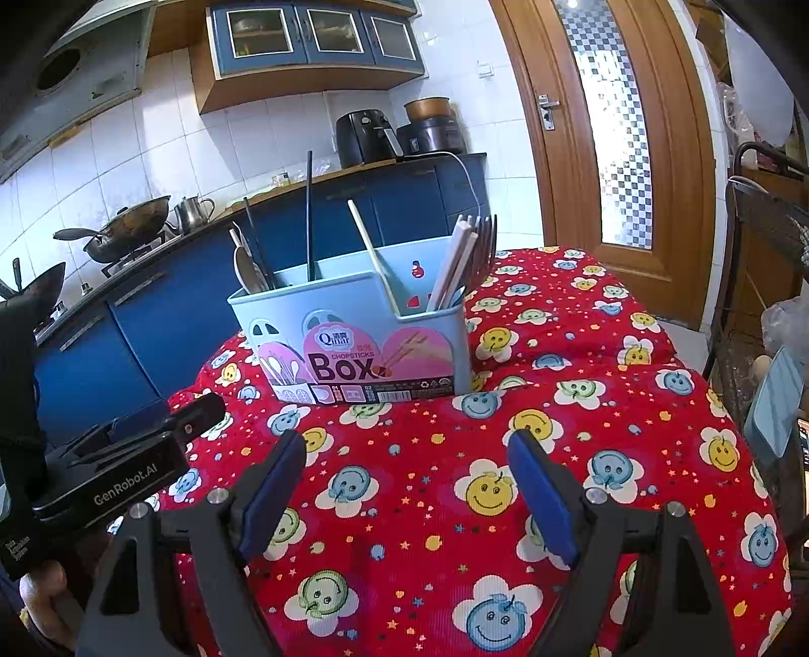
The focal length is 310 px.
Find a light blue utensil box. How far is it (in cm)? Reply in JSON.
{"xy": [335, 325], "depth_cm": 21.4}
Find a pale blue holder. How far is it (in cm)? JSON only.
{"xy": [347, 293], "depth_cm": 20.0}
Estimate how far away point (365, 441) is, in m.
0.212
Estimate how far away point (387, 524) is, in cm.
15.3
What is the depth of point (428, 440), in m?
0.199
